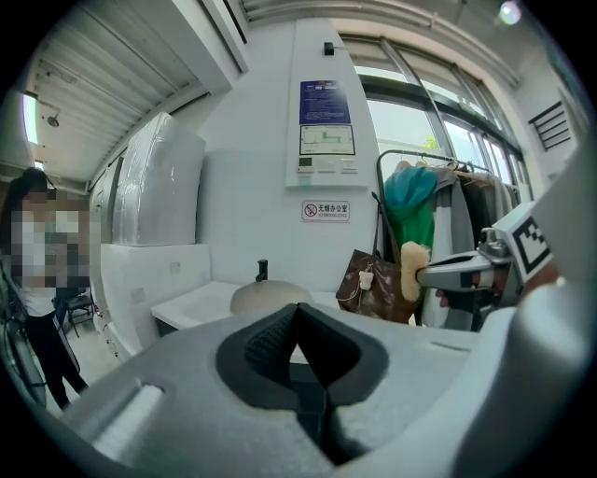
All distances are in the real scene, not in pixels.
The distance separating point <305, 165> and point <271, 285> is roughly 0.613m.
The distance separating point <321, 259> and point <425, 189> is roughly 0.596m.
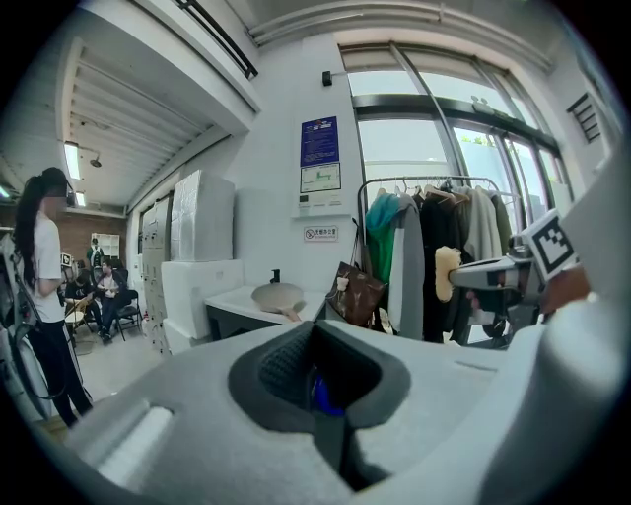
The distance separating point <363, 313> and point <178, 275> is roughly 1.188m.
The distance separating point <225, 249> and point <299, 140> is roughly 1.085m.
